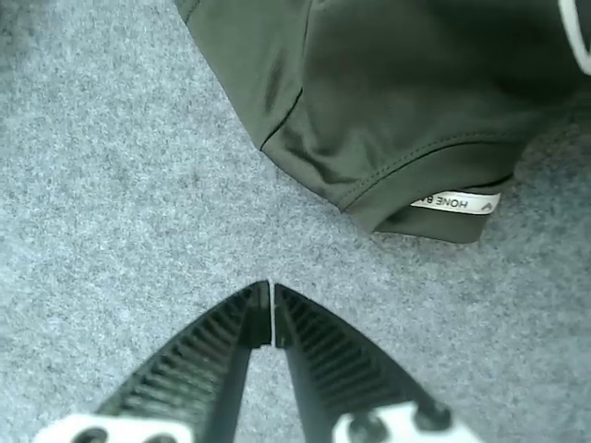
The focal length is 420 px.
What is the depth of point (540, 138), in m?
0.201
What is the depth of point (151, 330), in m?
0.278
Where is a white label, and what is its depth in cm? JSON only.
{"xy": [455, 201], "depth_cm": 19.0}
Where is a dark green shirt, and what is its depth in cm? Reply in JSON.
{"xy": [388, 92], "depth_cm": 18.8}
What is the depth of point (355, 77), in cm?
18.7
